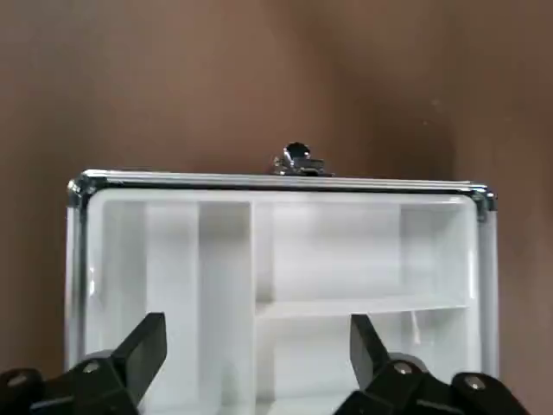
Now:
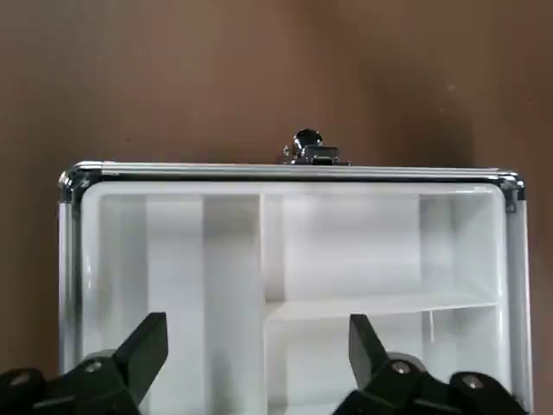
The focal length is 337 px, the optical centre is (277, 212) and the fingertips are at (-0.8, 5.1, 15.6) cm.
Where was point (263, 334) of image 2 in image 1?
[253, 332]
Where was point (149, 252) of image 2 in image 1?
[148, 255]
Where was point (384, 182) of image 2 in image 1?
[367, 193]
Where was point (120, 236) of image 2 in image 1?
[121, 239]
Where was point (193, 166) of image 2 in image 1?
[191, 176]
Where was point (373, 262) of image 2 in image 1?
[357, 266]
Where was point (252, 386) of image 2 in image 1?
[242, 381]
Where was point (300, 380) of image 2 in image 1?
[288, 376]
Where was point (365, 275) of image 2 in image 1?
[349, 278]
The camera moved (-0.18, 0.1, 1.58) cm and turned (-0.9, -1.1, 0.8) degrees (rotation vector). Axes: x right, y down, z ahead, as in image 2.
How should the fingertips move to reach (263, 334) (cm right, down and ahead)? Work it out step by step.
Same point in image 1: (253, 332)
Lens distortion: small
With the camera's turn undone = (253, 332) rotated by (0.9, 1.1, -0.8) degrees = (261, 326)
Parallax in y = 326 − 334 = -8 px, too small to triangulate
Depth by eye ≈ 19.7 cm
Right of the camera = (x − centre x) × depth ÷ focal length = (263 − 277) × 19.7 ÷ 337 = -0.8 cm
Down from the camera = (y − centre y) × depth ÷ focal length = (334 − 212) × 19.7 ÷ 337 = 7.1 cm
From the fingertips = (right, down, depth) − fingertips = (-0.8, 7.1, 19.7) − (-0.8, 5.1, 15.6) = (0.0, 2.0, 4.1) cm
Between the fingers? no
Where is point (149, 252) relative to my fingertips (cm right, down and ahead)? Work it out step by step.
Same point in image 1: (148, 255)
Lens distortion: small
With the camera's turn undone = (148, 255) rotated by (0.9, 1.1, -0.8) degrees = (156, 251)
Parallax in x = 156 − 149 = 7 px, too small to triangulate
Depth by eye ≈ 19.4 cm
Right of the camera = (x − centre x) × depth ÷ focal length = (149 − 277) × 19.4 ÷ 337 = -7.4 cm
Down from the camera = (y − centre y) × depth ÷ focal length = (252 − 212) × 19.4 ÷ 337 = 2.3 cm
From the fingertips = (right, down, depth) − fingertips = (-7.4, 2.3, 19.4) − (-0.8, 5.1, 15.6) = (-6.6, -2.8, 3.8) cm
Between the fingers? no
